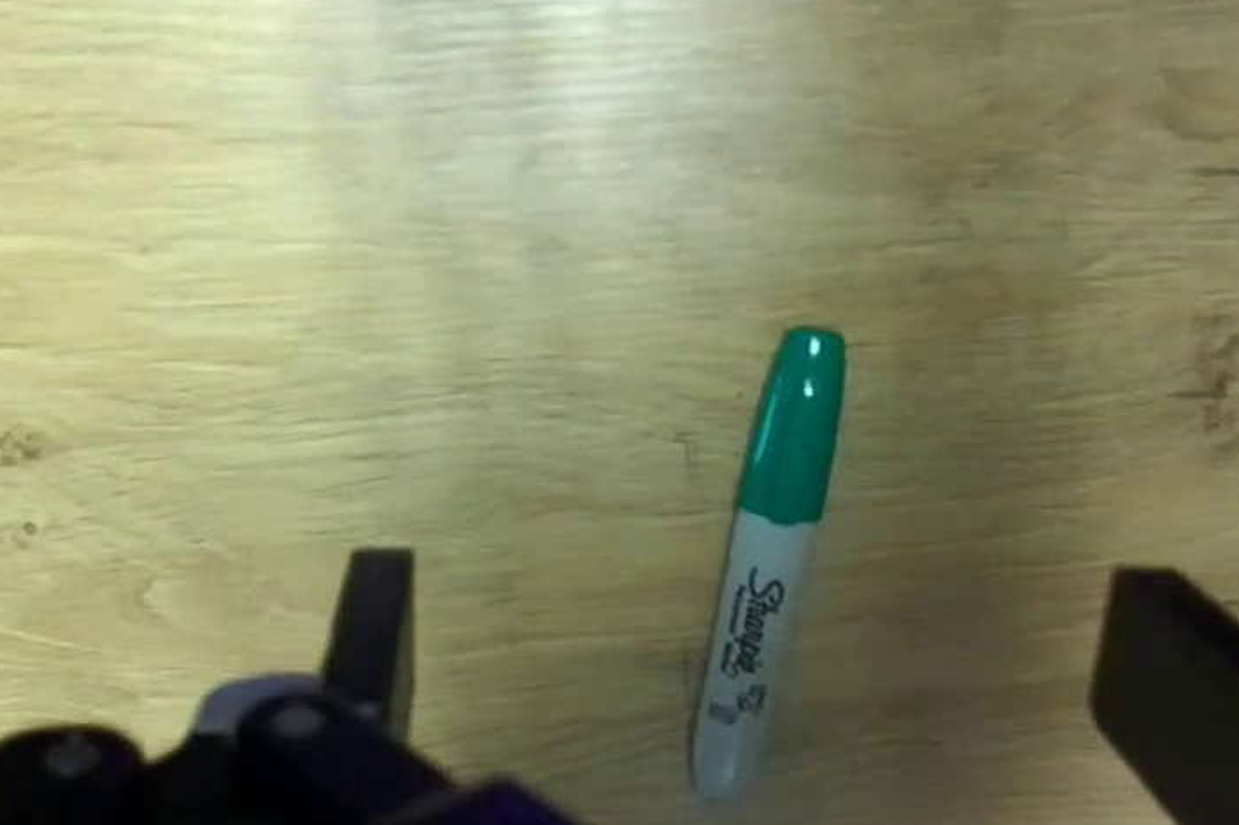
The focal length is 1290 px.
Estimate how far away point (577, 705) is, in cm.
38.2
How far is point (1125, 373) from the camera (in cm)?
35.1
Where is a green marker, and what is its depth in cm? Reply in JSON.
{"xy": [796, 421], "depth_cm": 33.9}
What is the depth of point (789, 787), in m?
0.387
